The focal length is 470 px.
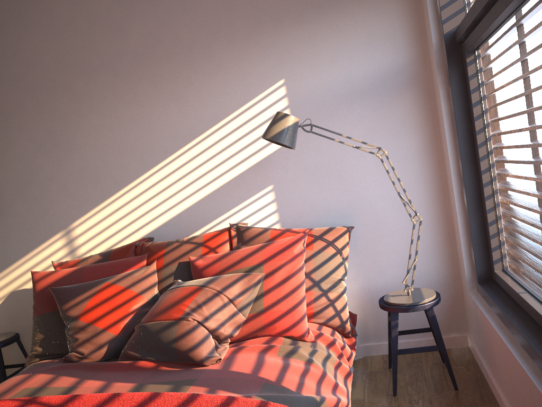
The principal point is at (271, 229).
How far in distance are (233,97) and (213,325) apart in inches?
61.2

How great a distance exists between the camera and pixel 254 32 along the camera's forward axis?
2955 millimetres

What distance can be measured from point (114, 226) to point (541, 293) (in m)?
2.67

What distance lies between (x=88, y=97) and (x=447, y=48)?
2.33 m

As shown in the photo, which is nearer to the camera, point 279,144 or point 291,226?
point 279,144

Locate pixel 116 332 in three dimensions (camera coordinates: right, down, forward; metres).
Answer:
(-0.82, 0.55, 2.48)

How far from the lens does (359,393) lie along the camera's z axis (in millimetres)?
2635

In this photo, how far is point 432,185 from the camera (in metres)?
2.88

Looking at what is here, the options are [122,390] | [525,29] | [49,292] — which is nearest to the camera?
[525,29]

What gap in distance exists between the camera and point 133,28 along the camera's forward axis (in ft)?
10.2

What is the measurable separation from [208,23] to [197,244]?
1.41 metres

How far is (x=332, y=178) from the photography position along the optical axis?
118 inches

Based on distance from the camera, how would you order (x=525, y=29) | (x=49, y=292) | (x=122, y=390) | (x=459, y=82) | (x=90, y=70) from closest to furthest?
1. (x=525, y=29)
2. (x=122, y=390)
3. (x=459, y=82)
4. (x=49, y=292)
5. (x=90, y=70)

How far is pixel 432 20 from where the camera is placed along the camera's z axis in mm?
2565

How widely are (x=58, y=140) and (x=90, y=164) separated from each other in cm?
29

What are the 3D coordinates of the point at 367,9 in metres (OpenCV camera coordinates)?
(0.57, -1.31, 2.80)

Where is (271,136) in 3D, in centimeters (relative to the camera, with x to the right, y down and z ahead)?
(0, -48, 241)

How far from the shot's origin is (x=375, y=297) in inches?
120

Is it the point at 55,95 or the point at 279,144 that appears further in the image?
the point at 55,95

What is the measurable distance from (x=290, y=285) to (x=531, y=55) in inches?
56.7

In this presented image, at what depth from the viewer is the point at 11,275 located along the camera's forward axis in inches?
142

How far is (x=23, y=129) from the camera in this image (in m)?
3.39
